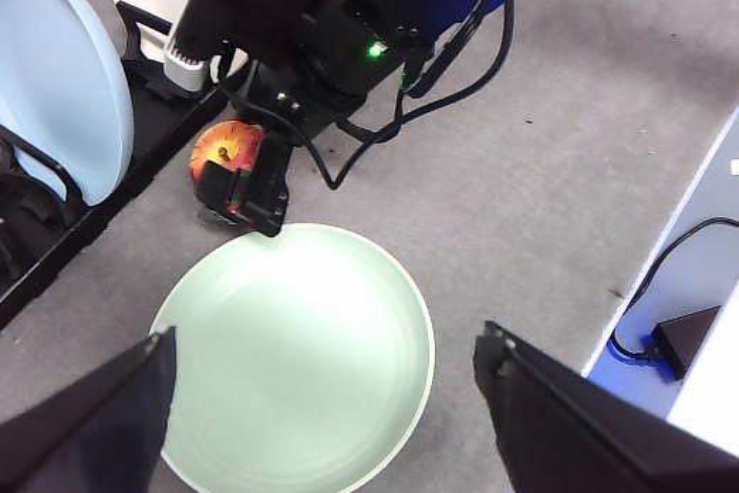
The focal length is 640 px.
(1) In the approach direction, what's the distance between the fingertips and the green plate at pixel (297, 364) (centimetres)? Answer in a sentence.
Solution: In the gripper's forward direction, the gap from the tips to the green plate at pixel (297, 364) measures 26.9 centimetres.
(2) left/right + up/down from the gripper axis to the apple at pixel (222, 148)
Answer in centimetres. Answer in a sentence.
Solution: Aligning the claw with the apple at pixel (222, 148) in the end effector's frame takes 8.1 centimetres left and 5.2 centimetres down.
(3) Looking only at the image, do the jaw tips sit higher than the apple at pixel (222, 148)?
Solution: No.
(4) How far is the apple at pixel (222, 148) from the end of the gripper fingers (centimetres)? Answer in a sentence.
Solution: The separation between the fingertips and the apple at pixel (222, 148) measures 37.5 centimetres.
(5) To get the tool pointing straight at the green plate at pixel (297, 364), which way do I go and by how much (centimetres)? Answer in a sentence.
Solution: Relative to where the gripper currently aims, the green plate at pixel (297, 364) lies 2.2 centimetres left and 18.3 centimetres down.
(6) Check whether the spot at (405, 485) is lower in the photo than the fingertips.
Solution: Yes.
